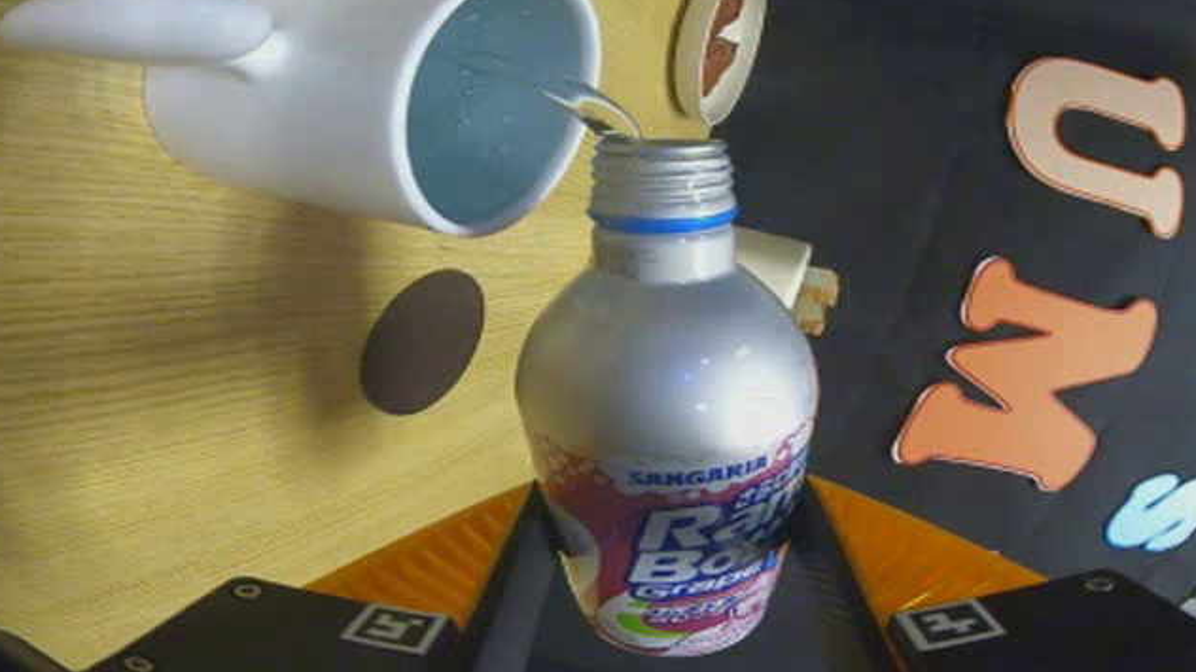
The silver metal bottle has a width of 5.9 cm.
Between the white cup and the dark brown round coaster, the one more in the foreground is the white cup.
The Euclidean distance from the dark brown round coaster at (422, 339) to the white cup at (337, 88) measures 23.9 cm.
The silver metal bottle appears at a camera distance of 10.5 cm.
